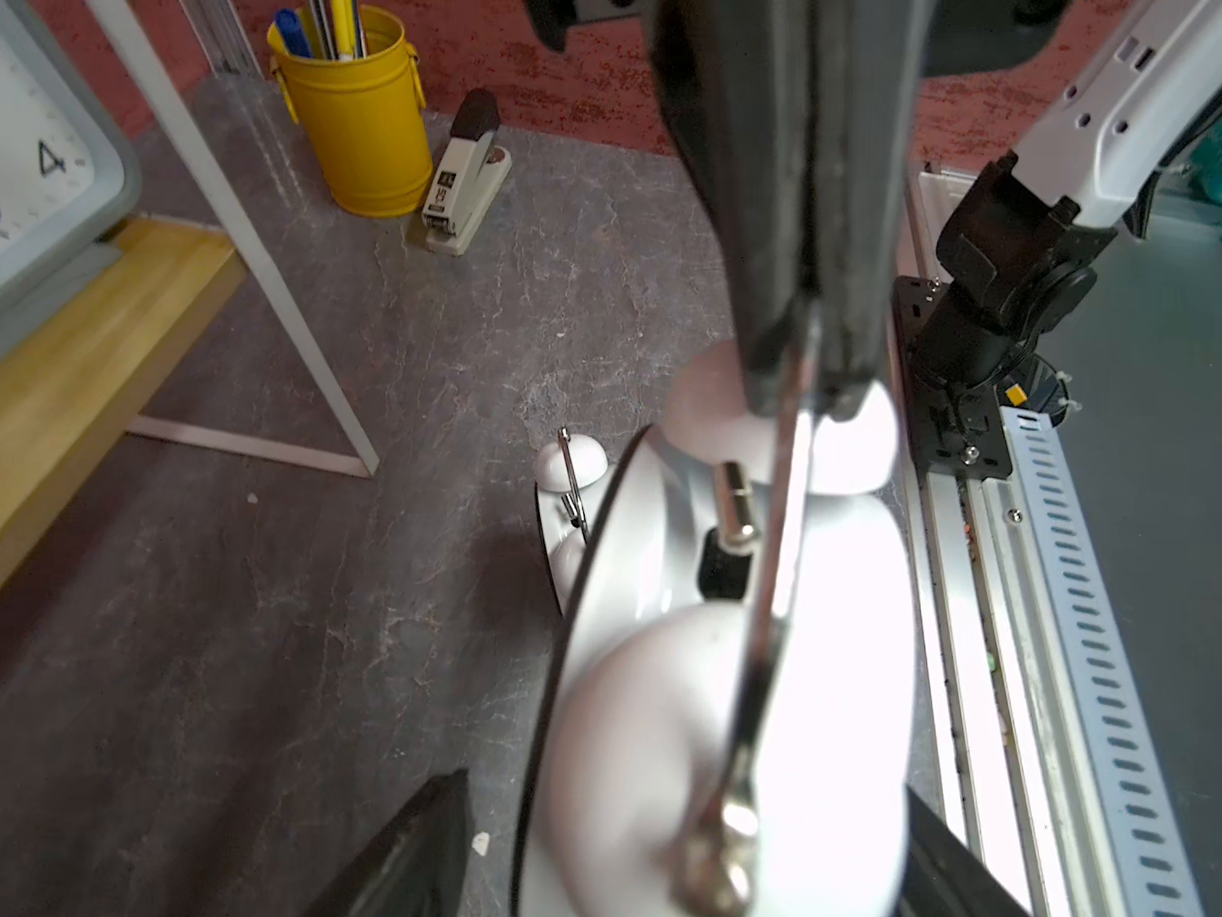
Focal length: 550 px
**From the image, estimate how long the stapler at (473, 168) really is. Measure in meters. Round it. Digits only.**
0.15

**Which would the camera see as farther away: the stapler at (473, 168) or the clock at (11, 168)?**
stapler

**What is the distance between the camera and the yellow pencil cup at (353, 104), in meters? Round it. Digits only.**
0.42

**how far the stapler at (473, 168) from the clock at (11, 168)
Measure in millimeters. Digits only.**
334

